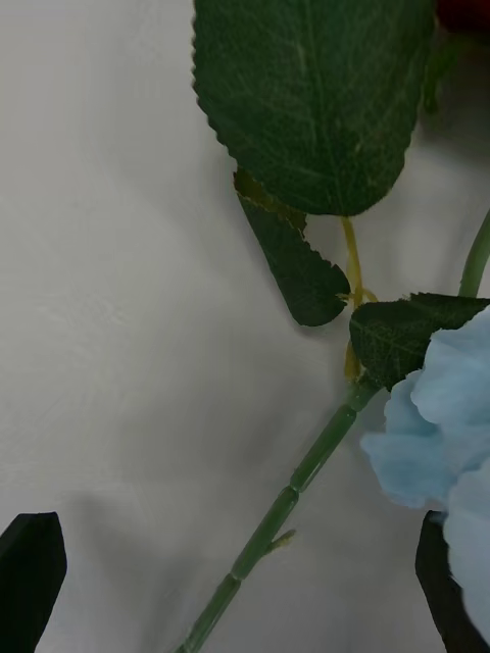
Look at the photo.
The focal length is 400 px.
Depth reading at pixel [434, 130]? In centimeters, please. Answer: 10.9 cm
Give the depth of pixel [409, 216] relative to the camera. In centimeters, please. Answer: 11.4 cm
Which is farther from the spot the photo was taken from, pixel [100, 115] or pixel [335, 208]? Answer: pixel [100, 115]
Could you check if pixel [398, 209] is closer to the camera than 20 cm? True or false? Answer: true
